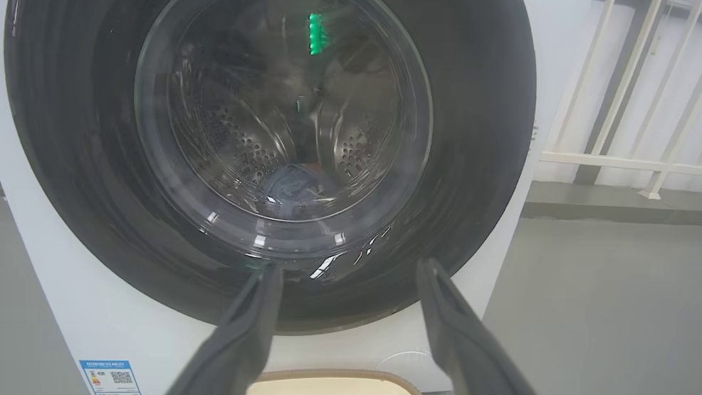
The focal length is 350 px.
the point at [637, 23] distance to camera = 44.7 in
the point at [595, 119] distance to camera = 51.9 in
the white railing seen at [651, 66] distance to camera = 45.7 in
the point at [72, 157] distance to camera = 11.9 in
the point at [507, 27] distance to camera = 11.6 in
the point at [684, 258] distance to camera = 41.3 in
